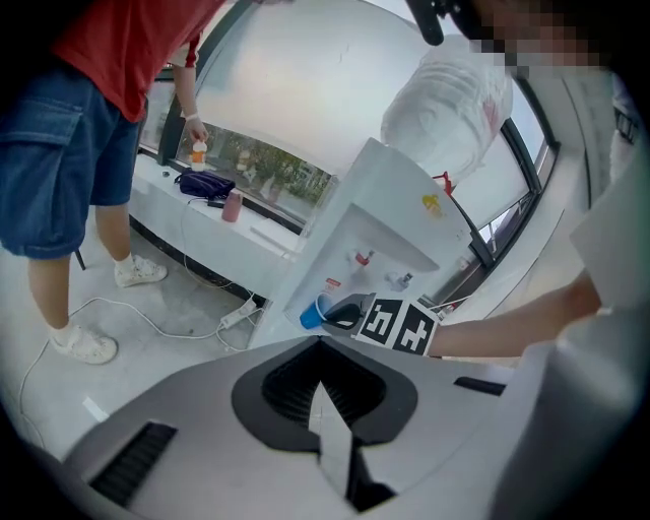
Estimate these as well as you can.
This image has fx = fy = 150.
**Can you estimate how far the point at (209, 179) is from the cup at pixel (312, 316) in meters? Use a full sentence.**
The real-world distance between the cup at pixel (312, 316) and the point at (209, 179) is approximately 0.897 meters.

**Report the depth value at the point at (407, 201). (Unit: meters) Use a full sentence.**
The point at (407, 201) appears at a camera distance of 0.210 meters.

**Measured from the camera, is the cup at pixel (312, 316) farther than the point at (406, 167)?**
yes

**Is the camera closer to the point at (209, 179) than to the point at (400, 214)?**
no

